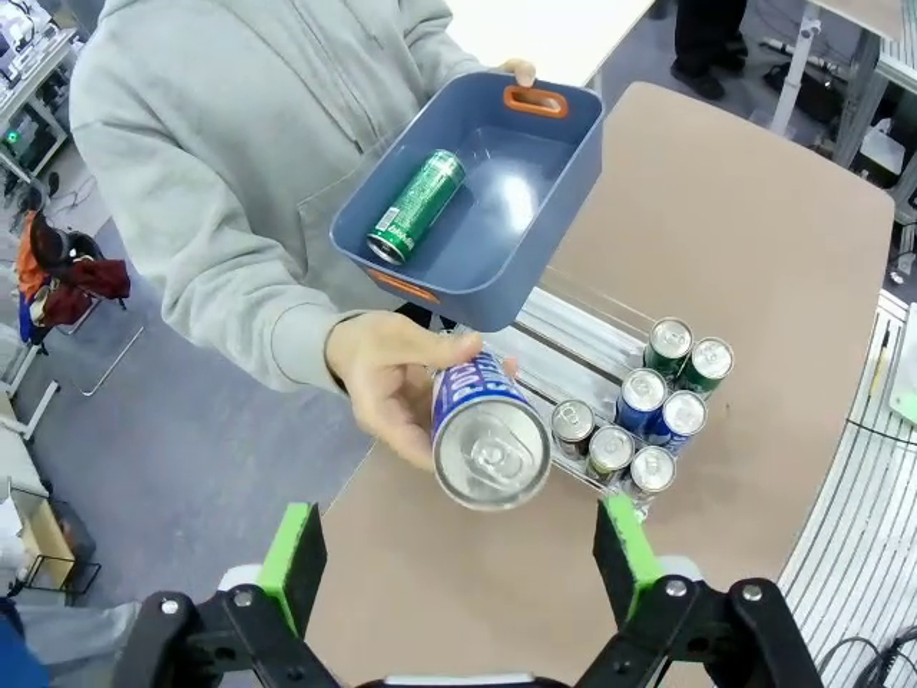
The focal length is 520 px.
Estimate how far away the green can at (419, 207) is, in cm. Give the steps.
Real size ≈ 4.6 cm
Endpoints: (401, 193), (434, 219)
Size in the image = √((434 - 401)² + (219 - 193)²) = 42 px
Distance = focal length × real size / size in the image = 520 × 4.6 / 42 = 57.0 cm
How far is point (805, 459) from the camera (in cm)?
60.6
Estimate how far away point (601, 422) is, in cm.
63.7
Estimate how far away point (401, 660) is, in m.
0.619
